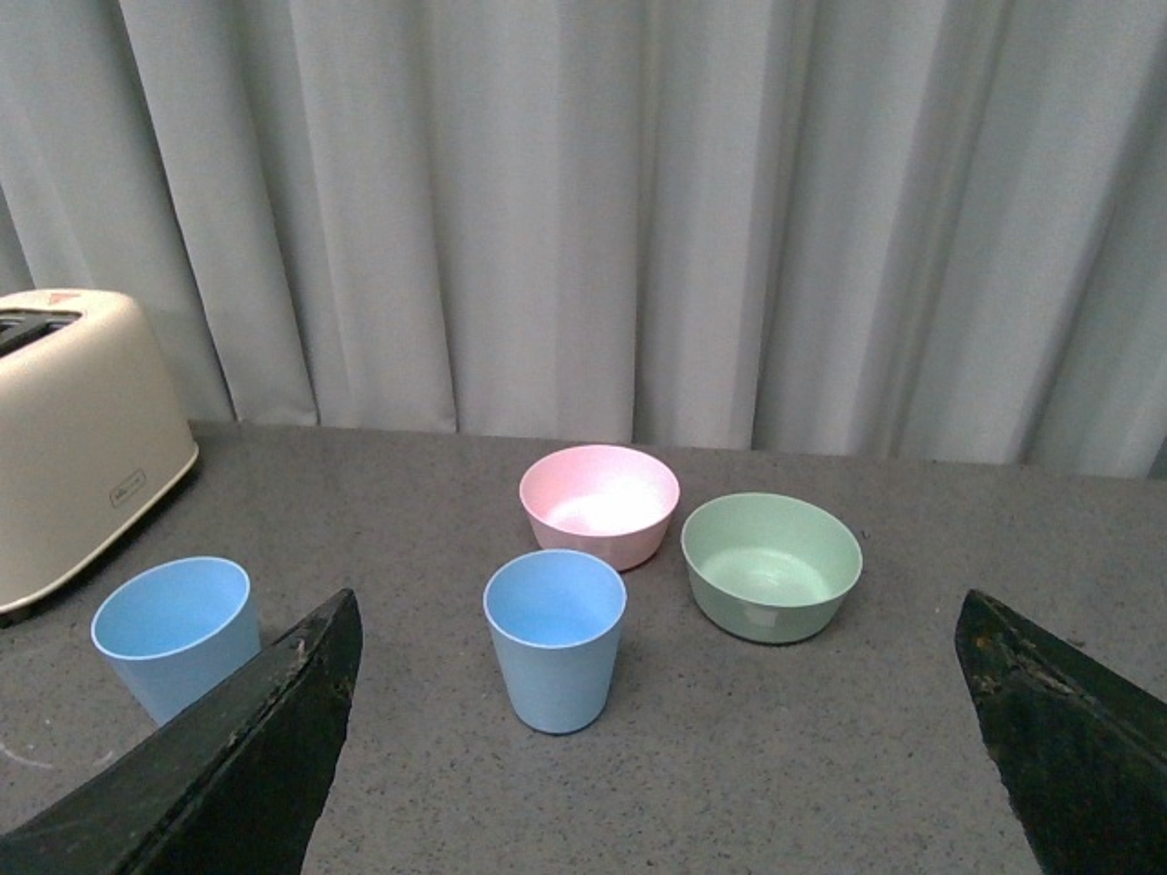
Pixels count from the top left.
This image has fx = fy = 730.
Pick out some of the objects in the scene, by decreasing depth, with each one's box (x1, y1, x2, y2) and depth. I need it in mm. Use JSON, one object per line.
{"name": "pink bowl", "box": [520, 445, 680, 571], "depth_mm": 595}
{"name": "gray curtain", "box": [0, 0, 1167, 476], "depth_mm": 586}
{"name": "green bowl", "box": [682, 492, 862, 643], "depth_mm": 533}
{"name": "cream toaster", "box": [0, 290, 199, 622], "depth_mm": 524}
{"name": "blue plastic cup", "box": [483, 549, 627, 735], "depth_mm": 439}
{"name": "blue plastic cup", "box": [91, 556, 261, 726], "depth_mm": 411}

